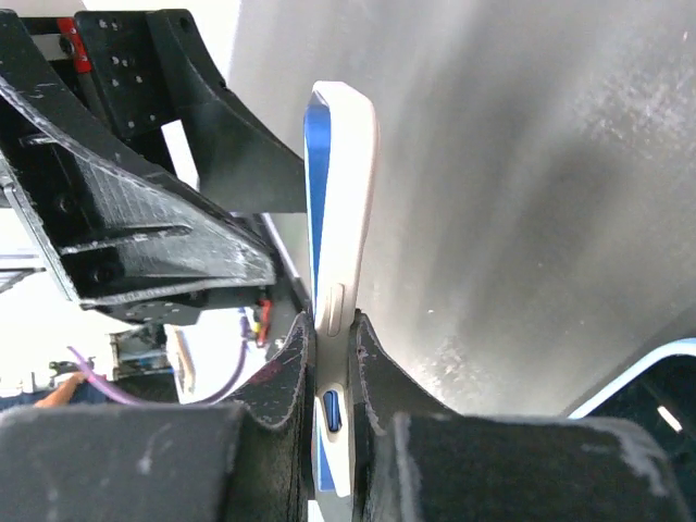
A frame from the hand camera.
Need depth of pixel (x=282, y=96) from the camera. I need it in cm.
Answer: Roughly 39.0 centimeters.
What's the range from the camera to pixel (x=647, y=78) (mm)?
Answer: About 139 millimeters from the camera.
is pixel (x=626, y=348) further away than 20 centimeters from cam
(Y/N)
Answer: N
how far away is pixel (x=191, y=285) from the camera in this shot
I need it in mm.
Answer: 163 millimeters, roughly.
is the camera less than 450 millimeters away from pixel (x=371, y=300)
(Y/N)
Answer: Y
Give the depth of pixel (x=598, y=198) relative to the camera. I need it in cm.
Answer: Looks like 15.4 centimeters.
